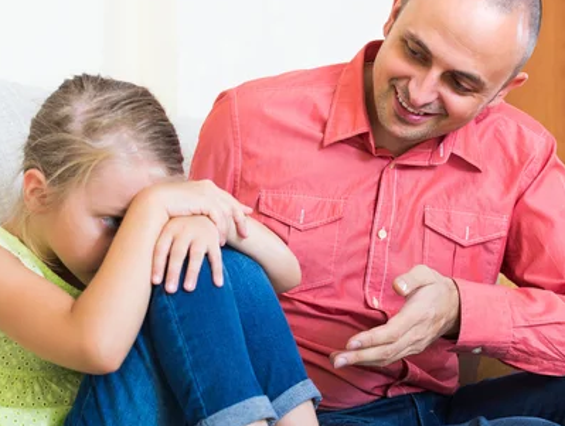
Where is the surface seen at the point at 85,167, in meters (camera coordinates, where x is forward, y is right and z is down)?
(1.22, -0.21, -0.05)

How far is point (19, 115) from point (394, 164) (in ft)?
1.67

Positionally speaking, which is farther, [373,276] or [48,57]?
[48,57]

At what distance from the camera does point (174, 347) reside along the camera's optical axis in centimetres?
110

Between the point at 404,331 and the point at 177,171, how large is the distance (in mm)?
325

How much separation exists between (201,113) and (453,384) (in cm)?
106

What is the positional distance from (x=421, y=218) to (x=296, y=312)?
0.72 ft

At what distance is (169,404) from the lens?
1.15 metres

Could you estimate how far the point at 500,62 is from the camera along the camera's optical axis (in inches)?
60.9

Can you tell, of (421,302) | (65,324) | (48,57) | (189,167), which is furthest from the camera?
(48,57)

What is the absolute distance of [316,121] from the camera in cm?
162

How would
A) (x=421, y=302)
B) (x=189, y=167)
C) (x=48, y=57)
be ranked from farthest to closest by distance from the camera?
1. (x=48, y=57)
2. (x=189, y=167)
3. (x=421, y=302)

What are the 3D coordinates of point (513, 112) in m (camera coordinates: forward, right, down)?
(1.70, 0.35, -0.15)

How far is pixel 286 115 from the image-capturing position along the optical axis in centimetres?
162

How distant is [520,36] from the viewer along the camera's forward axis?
1.57 metres

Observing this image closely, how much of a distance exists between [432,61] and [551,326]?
384 millimetres

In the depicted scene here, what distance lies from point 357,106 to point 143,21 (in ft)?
2.82

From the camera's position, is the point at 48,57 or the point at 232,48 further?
the point at 232,48

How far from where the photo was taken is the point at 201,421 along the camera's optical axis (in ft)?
3.55

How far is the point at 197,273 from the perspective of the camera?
112 centimetres

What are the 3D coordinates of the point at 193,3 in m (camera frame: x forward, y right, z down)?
(2.44, -0.19, -0.44)

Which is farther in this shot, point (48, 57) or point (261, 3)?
point (261, 3)

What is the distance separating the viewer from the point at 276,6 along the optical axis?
109 inches
